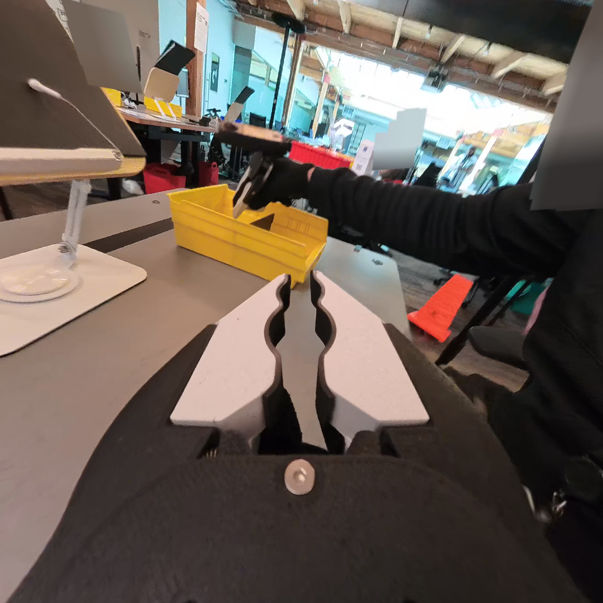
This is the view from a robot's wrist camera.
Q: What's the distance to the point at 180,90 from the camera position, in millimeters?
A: around 3456 millimeters
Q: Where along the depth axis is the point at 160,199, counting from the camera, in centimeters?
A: around 72.0 centimeters
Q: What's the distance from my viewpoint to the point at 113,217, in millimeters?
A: around 564 millimeters
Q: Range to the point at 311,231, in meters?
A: around 0.637 meters
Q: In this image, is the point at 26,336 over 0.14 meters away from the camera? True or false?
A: true
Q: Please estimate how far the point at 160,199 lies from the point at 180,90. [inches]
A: around 156.5 inches
